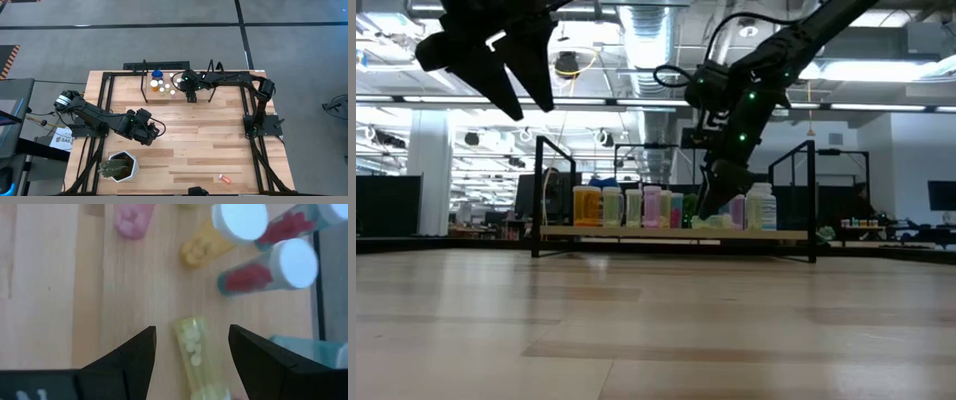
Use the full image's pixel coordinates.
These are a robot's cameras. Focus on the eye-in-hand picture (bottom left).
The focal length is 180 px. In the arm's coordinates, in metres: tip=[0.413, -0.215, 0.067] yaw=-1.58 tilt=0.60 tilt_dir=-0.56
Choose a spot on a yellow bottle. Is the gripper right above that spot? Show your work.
Yellow bottle: pixel (191, 346)
Where the gripper would land: (179, 332)
Gap right in the image ≈ 0.010 m
Gap up in the image ≈ -0.011 m
Image right, in the arm's axes = (cos(yaw), sin(yaw)) = (cos(-1.58), sin(-1.58)) = (-0.009, -1.000)
Image up, in the arm's axes = (-sin(yaw), cos(yaw)) = (1.000, -0.009)
Move = gap right * image right + gap up * image up = 0.010 * (-0.009, -1.000) + (-0.011) * (1.000, -0.009) = (-0.011, -0.010) m
Target = tip + move = (0.413, -0.215) + (-0.011, -0.010) = (0.402, -0.225) m
Distance to move = sqrt((-0.011)^2 + (-0.010)^2) = 0.015 m
Lined up (within 0.02 m)? 0.015 < 0.02, so yes
